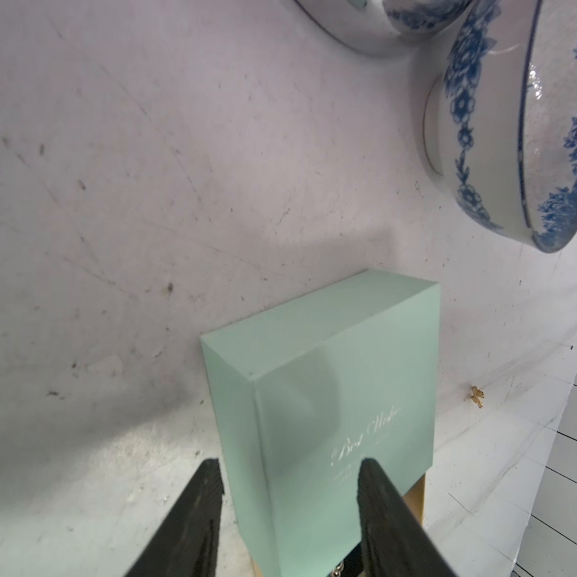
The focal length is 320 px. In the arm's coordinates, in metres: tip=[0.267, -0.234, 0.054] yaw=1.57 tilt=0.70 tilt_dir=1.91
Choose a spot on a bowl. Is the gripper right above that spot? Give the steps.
Bowl: pixel (524, 97)
Going straight down, the gripper lands at: (275, 470)
Offset right in the image ≈ 0.083 m
Offset up in the image ≈ 0.101 m
Image right, in the arm's axes = (cos(yaw), sin(yaw)) = (cos(1.57), sin(1.57)) = (0.001, 1.000)
Image up, in the arm's axes = (-sin(yaw), cos(yaw)) = (-1.000, 0.001)
Move = offset right × image right + offset up × image up = 0.083 × (0.001, 1.000) + 0.101 × (-1.000, 0.001) = (-0.101, 0.083) m
Goal = tip + move = (0.267, -0.234) + (-0.101, 0.083) = (0.166, -0.151) m
Distance to move = √((-0.101)² + 0.083²) = 0.131 m
Lined up (within 0.02 m)? 0.131 ≥ 0.02, so no
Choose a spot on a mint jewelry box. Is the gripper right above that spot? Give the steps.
Mint jewelry box: pixel (322, 371)
Going straight down, the gripper lands at: (275, 470)
Offset right in the image ≈ 0.017 m
Offset up in the image ≈ 0.025 m
Image right, in the arm's axes = (cos(yaw), sin(yaw)) = (cos(1.57), sin(1.57)) = (0.001, 1.000)
Image up, in the arm's axes = (-sin(yaw), cos(yaw)) = (-1.000, 0.001)
Move = offset right × image right + offset up × image up = 0.017 × (0.001, 1.000) + 0.025 × (-1.000, 0.001) = (-0.025, 0.017) m
Goal = tip + move = (0.267, -0.234) + (-0.025, 0.017) = (0.242, -0.217) m
Distance to move = √((-0.025)² + 0.017²) = 0.030 m
Lined up (within 0.02 m)? 0.030 ≥ 0.02, so no
